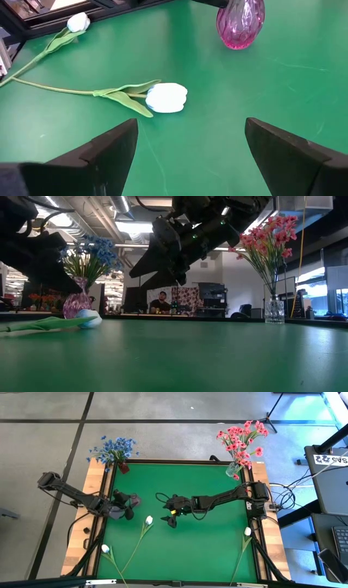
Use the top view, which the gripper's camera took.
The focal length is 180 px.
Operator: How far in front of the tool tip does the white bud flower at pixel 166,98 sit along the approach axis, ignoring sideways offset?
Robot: Around 10 centimetres to go.
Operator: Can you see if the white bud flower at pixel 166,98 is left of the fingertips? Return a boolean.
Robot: True
